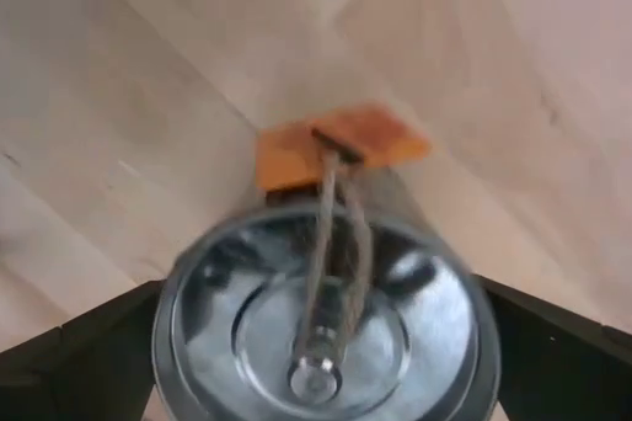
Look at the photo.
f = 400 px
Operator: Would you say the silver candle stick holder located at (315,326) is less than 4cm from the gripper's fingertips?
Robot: yes
